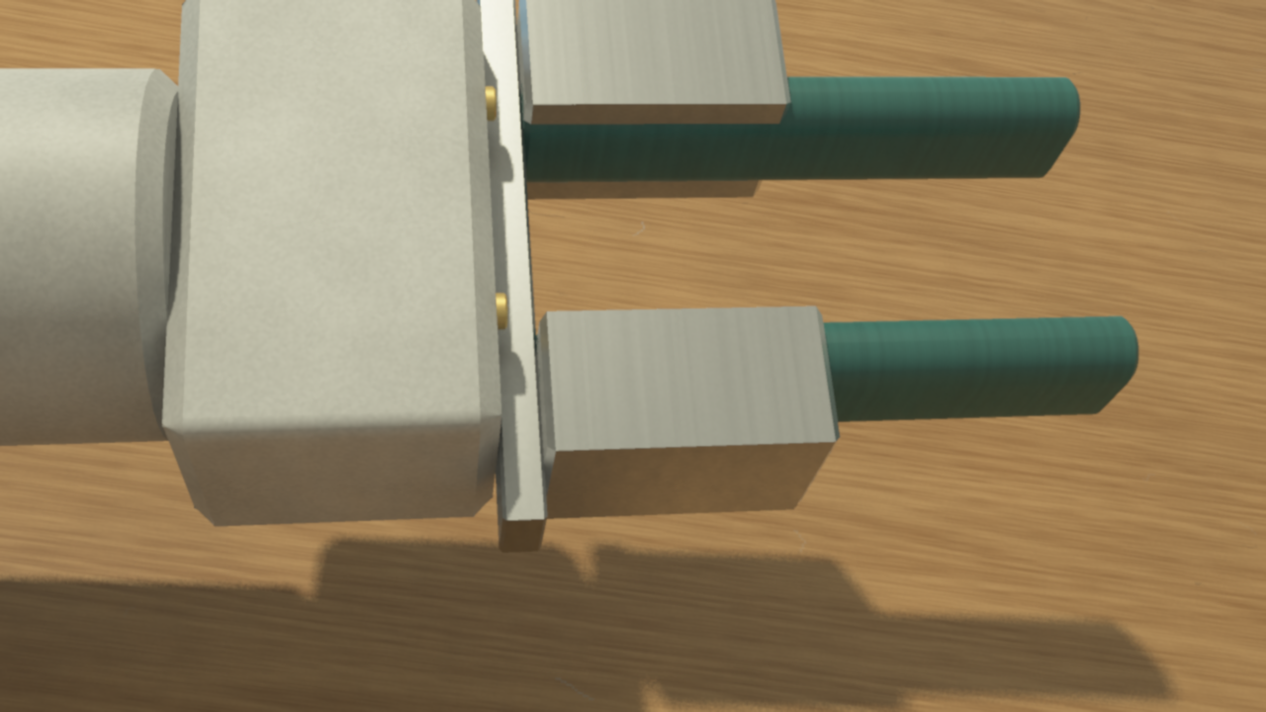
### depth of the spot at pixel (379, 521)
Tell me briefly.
The spot at pixel (379, 521) appears at a camera distance of 0.303 meters.

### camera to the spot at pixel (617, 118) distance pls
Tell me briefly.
The z-distance from the camera to the spot at pixel (617, 118) is 0.237 meters.

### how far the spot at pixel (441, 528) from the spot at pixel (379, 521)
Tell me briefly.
From the spot at pixel (441, 528) to the spot at pixel (379, 521) it is 0.012 meters.

